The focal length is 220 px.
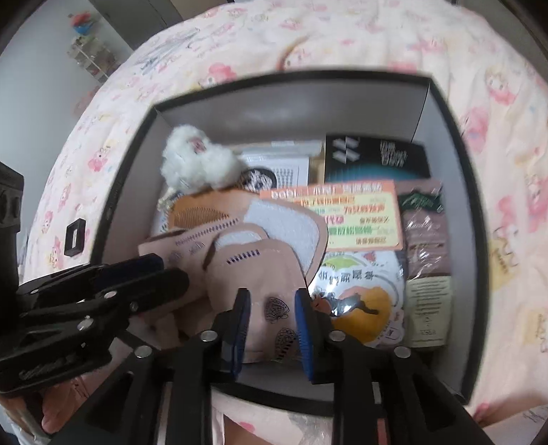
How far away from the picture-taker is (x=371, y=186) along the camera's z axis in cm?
15.5

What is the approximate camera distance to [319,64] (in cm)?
25.8

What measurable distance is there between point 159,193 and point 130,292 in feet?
0.53

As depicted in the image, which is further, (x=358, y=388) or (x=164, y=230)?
(x=164, y=230)

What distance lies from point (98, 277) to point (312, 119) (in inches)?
9.19

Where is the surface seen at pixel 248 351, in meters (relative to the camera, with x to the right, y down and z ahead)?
(-0.017, 0.085, 0.127)

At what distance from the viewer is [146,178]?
0.703ft

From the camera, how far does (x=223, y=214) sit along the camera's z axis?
0.19 meters

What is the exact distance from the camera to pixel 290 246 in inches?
6.10

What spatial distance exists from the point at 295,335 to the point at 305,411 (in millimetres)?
58

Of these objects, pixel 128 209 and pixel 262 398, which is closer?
pixel 262 398

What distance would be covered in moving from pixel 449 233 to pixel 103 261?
295mm

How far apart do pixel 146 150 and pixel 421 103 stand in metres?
0.29

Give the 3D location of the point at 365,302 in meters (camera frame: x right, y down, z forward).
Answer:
(0.060, 0.051, 0.127)

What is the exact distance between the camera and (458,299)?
0.323ft

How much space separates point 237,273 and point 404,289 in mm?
116

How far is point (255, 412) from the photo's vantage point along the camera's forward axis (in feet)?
0.44

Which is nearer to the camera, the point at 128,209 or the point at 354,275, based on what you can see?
the point at 354,275

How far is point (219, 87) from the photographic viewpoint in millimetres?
183

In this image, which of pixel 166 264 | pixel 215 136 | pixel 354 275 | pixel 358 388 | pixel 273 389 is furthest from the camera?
pixel 215 136

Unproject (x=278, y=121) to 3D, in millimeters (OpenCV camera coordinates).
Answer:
(5, -106, 215)

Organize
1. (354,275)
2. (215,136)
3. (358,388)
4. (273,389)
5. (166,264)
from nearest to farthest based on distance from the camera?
(358,388) < (273,389) < (354,275) < (166,264) < (215,136)

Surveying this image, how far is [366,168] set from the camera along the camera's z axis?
0.18 metres
